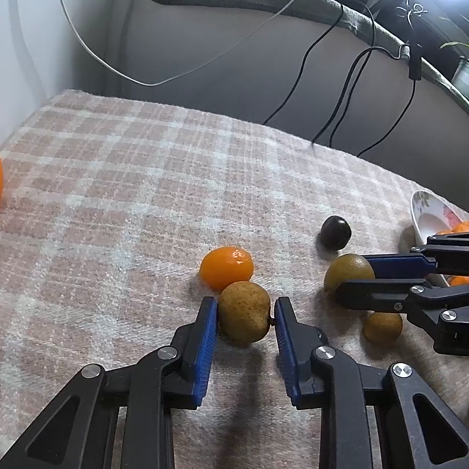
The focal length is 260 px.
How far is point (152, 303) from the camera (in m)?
0.123
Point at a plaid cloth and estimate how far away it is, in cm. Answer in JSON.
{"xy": [120, 194], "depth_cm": 15.7}
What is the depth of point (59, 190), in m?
0.142
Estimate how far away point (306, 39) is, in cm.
29.6
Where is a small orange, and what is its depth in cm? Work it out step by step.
Pixel: (226, 265)
Edges: (200, 276), (251, 257)
Span in pixels = √((251 - 200)² + (276 - 257)²) = 54 px
Real span ≈ 2.9 cm
Distance = focal length · real span / span in pixels = 260 · 2.9 / 54 = 14.0 cm
